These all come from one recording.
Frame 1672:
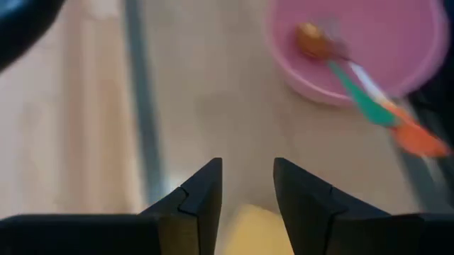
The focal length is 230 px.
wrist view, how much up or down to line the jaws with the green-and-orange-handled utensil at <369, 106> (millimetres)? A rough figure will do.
15mm up
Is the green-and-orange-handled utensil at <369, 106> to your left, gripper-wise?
no
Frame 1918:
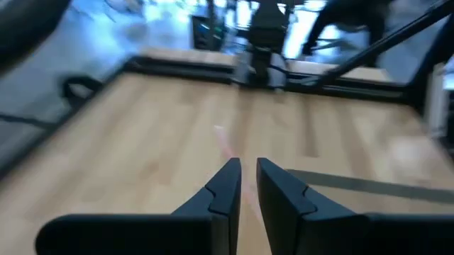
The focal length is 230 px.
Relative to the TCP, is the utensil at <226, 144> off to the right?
no
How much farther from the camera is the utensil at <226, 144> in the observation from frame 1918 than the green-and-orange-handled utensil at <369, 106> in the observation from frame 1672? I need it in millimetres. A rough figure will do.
269mm
